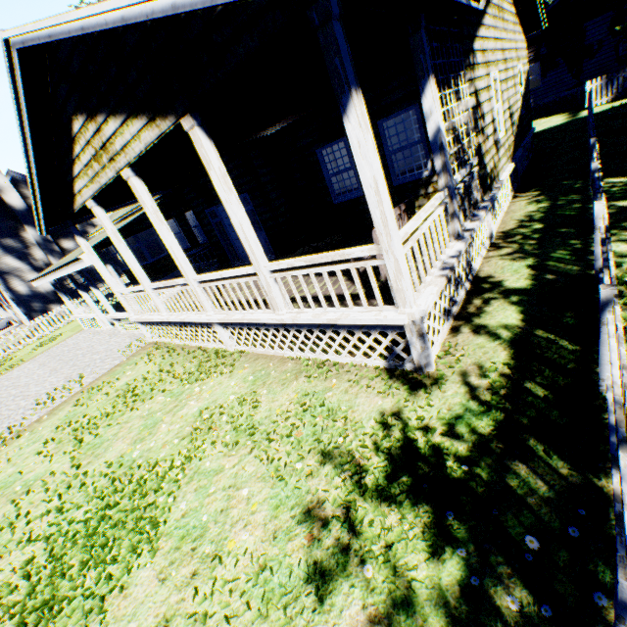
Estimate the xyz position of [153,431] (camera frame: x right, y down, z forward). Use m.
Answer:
(-3.13, 2.31, 6.13)

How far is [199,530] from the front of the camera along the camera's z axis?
384cm

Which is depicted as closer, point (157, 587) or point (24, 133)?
point (157, 587)

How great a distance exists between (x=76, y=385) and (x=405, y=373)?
1062cm

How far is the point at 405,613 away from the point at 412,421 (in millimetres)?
1928

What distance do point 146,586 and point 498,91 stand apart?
12.4m

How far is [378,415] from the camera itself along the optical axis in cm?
435

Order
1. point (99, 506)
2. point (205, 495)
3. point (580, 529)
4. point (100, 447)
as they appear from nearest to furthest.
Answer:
1. point (580, 529)
2. point (205, 495)
3. point (99, 506)
4. point (100, 447)

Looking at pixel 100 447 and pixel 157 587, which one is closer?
pixel 157 587

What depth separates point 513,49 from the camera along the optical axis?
1041cm

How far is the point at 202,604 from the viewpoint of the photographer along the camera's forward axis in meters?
3.10

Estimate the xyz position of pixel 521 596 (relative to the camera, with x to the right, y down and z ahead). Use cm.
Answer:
(155, 211, 234)

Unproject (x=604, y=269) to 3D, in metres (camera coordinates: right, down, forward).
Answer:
(3.24, -0.48, 3.48)

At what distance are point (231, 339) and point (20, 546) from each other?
15.9 feet

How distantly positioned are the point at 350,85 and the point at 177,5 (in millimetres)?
1877

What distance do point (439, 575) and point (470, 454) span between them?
1221mm

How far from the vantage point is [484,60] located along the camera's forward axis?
732 cm

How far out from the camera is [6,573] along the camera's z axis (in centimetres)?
439

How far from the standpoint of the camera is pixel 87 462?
6.04 m

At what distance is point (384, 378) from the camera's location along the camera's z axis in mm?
4875

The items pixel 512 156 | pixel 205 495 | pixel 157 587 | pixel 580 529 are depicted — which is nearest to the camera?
pixel 580 529

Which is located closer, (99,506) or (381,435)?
(381,435)

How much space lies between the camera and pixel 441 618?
7.85ft
